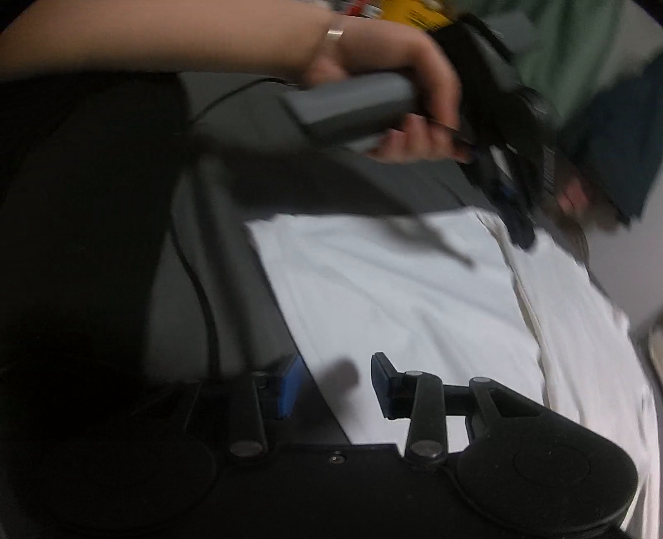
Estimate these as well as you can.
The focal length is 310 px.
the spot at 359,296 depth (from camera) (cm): 21.9
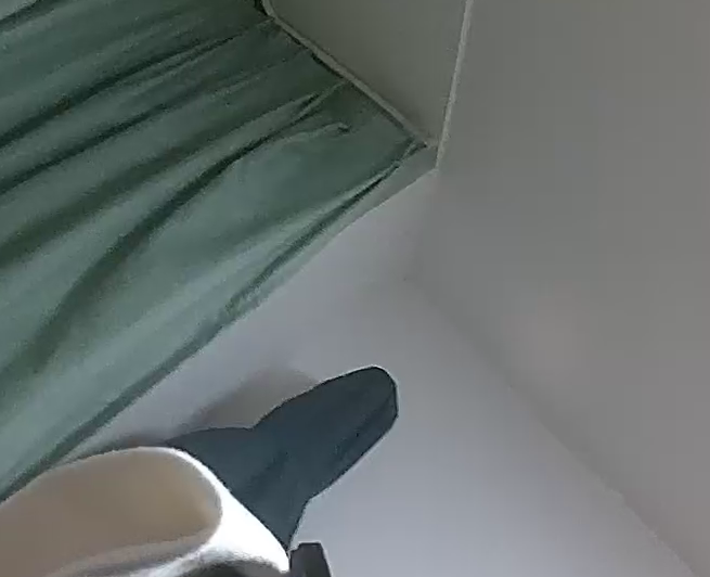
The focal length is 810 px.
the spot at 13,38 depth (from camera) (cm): 141.1
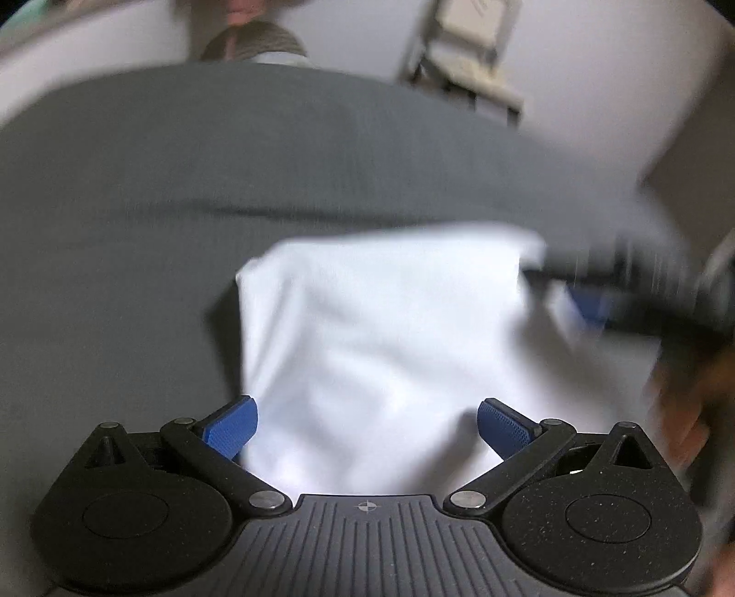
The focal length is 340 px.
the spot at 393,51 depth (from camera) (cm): 120.0
